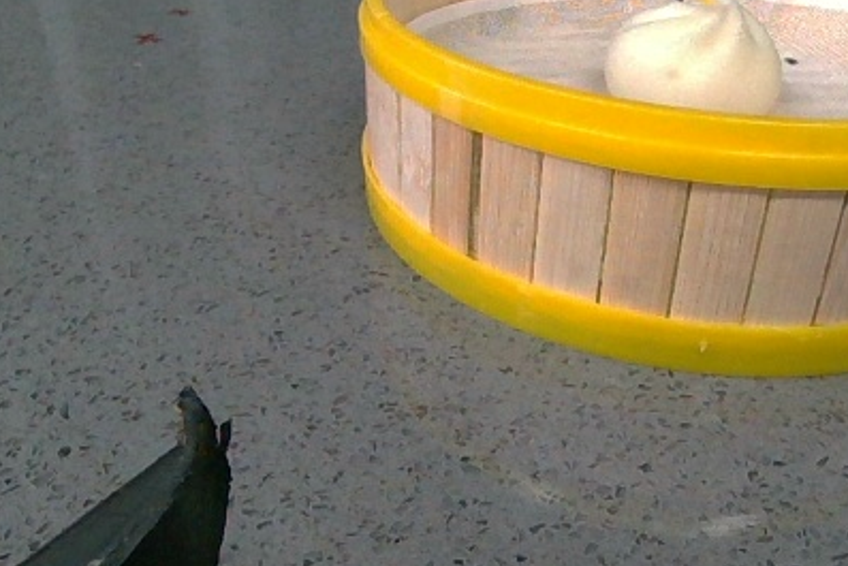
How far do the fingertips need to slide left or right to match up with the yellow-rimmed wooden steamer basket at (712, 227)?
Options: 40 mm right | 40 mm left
40 mm right
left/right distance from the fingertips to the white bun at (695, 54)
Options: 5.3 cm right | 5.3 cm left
5.3 cm right
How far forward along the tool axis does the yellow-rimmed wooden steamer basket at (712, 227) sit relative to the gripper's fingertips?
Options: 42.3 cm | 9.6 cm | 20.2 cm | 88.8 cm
9.6 cm
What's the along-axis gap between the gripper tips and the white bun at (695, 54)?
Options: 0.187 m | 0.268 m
0.187 m
